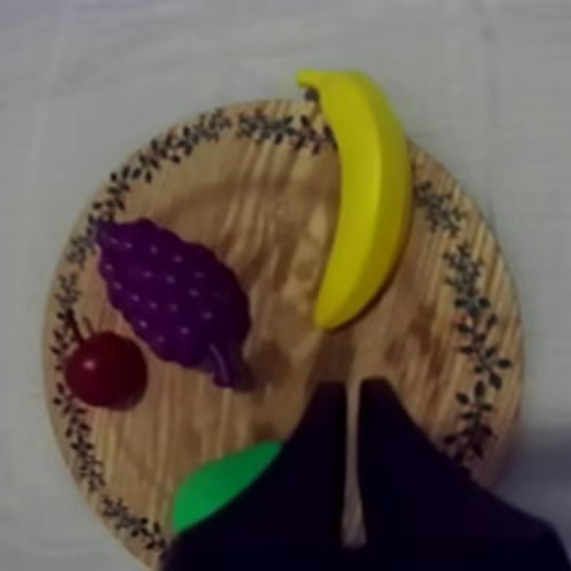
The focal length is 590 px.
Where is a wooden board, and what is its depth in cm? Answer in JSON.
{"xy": [231, 179], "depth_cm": 39.1}
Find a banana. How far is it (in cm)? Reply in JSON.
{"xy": [372, 225], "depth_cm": 31.4}
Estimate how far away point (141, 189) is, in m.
0.407
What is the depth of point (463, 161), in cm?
34.5
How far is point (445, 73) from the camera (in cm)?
35.4
